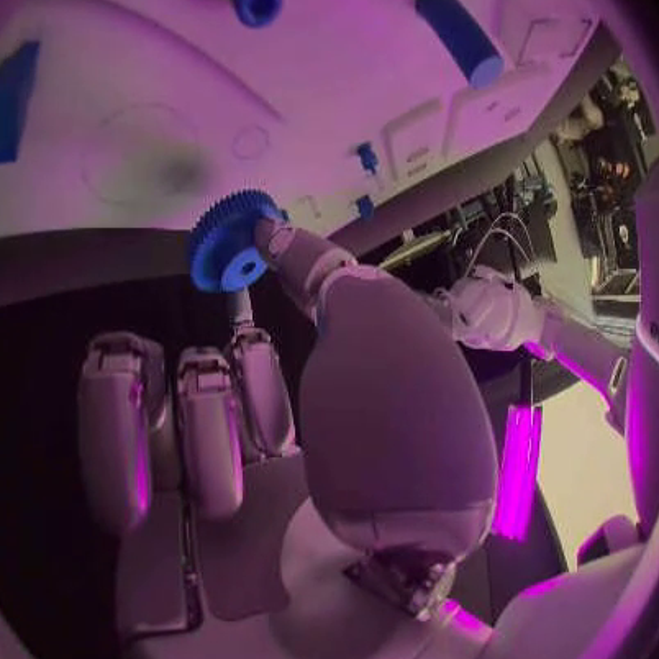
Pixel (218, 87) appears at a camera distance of 7 cm.
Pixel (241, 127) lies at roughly 9 cm from the camera.
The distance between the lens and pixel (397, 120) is 14 cm.
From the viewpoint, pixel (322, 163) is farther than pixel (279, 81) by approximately 9 cm.
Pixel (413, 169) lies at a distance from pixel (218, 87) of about 22 cm.
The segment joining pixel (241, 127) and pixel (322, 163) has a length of 8 cm.
